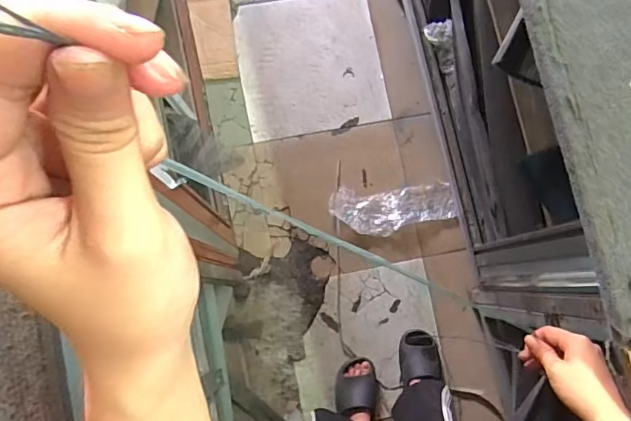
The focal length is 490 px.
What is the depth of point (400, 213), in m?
1.390
